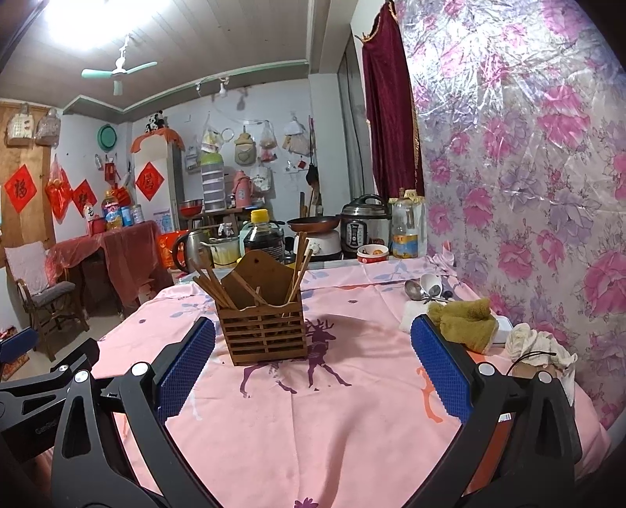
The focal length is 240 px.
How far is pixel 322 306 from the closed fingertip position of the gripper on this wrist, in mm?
478

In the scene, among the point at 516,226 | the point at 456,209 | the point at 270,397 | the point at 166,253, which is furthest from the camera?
the point at 166,253

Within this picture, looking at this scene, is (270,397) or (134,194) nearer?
(270,397)

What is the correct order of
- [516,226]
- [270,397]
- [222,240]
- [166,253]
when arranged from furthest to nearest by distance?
1. [166,253]
2. [222,240]
3. [516,226]
4. [270,397]

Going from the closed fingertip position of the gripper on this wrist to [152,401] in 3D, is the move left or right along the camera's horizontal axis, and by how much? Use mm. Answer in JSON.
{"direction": "left", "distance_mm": 56}

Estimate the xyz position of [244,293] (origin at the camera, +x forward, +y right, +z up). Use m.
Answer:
(0.425, -0.126, -0.080)

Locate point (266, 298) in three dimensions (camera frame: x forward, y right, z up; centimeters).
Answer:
(43.1, -8.6, -8.9)

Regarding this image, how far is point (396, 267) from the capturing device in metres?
0.783

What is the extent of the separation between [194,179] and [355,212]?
222.8cm

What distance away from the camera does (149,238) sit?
189.0 cm

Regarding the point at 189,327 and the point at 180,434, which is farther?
the point at 189,327

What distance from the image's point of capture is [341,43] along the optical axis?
1.521 m

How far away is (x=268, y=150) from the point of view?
249.3cm

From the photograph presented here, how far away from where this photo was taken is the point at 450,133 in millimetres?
549

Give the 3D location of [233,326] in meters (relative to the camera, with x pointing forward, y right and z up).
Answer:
(0.379, -0.135, -0.130)

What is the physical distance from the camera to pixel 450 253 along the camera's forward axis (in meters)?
0.697

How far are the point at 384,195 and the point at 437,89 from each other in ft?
2.267

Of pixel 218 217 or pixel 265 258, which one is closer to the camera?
pixel 265 258

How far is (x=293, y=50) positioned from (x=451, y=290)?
2.369m

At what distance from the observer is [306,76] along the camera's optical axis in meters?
2.210

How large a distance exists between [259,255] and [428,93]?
71.0 cm

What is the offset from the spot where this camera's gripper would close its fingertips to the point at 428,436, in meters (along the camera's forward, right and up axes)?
(0.074, 0.140, -0.192)

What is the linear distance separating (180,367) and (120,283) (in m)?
1.991

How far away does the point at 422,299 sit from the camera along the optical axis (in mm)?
569

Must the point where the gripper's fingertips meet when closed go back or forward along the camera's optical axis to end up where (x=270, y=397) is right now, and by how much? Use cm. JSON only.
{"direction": "forward", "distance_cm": 18.2}

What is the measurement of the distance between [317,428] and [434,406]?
16.2 cm

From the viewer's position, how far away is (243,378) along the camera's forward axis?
35.3cm
